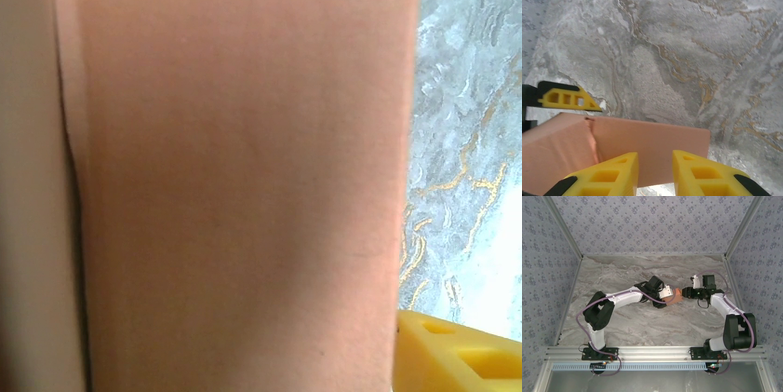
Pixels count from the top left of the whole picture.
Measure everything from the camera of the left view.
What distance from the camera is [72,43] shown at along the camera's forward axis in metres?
0.050

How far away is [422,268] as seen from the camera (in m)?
0.152

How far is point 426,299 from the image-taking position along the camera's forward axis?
0.150 m

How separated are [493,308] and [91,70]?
0.165 metres

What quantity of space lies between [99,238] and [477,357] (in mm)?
70

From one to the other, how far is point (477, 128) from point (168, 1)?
0.151 m

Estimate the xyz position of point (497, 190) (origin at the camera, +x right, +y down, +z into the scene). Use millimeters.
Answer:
(100, -2, 153)

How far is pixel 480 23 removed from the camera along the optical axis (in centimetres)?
16.3

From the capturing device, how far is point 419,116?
0.527 feet

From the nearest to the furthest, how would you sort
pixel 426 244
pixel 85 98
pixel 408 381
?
pixel 85 98 → pixel 408 381 → pixel 426 244

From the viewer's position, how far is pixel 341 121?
0.180 feet

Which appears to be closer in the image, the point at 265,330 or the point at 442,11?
the point at 265,330

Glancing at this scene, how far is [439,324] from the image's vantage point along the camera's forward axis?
79 millimetres

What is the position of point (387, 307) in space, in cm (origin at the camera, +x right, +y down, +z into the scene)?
(2.1, 1.9, 6.0)

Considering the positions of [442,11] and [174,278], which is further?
[442,11]

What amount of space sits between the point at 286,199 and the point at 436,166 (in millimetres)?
124

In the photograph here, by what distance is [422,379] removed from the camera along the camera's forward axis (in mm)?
71
